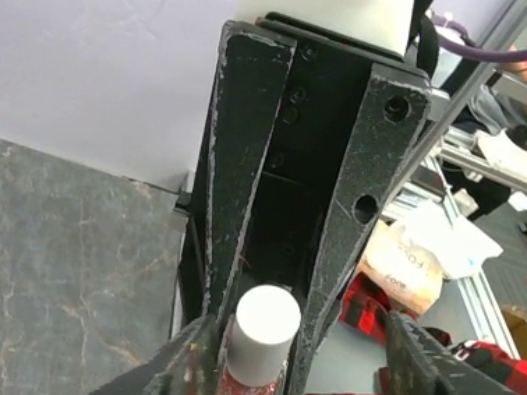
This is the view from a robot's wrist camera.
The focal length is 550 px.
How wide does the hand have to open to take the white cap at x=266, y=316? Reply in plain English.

About 15 mm across.

